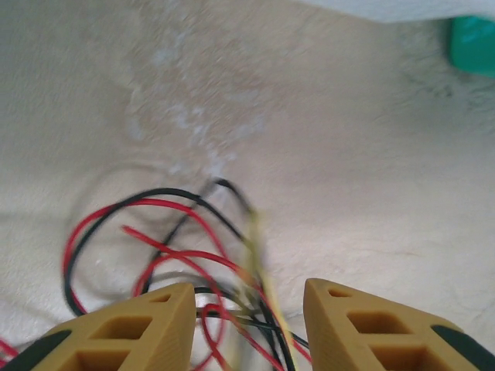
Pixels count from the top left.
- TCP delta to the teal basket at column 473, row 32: Right by 16.6 centimetres, up by 7.5 centimetres and forward by 17.8 centimetres.
